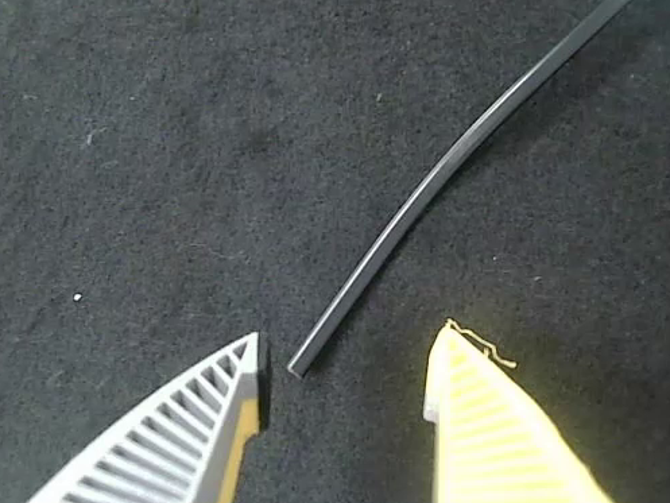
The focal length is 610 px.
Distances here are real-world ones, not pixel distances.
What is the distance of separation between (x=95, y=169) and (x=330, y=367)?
0.101 metres

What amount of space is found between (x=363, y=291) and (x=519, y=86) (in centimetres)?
6.7

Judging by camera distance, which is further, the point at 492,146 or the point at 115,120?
the point at 115,120

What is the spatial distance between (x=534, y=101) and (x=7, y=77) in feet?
0.577

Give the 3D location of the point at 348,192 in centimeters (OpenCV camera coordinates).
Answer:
(0.4, -1.6, 16.7)

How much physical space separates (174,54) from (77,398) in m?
0.111

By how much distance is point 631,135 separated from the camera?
6.01 inches

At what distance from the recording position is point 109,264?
179mm

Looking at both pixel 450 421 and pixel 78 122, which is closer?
pixel 450 421

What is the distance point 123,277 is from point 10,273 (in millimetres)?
40

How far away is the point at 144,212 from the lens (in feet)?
0.596

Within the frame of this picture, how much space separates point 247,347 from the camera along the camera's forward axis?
0.120 meters

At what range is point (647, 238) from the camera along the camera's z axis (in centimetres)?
14.5

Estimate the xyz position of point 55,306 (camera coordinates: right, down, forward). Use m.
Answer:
(-0.084, 0.017, 0.179)

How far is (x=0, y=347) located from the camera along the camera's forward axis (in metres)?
0.179

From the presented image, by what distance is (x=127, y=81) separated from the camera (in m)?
0.198

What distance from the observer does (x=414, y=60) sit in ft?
0.570

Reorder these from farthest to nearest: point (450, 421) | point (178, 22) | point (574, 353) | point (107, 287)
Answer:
point (178, 22) → point (107, 287) → point (574, 353) → point (450, 421)

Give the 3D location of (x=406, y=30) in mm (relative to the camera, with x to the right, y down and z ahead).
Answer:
(20, -63, 177)

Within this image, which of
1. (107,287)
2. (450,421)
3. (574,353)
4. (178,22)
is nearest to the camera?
(450,421)

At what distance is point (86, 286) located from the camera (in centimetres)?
17.9

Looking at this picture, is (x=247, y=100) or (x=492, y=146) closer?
(x=492, y=146)

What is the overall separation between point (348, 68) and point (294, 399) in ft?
0.312
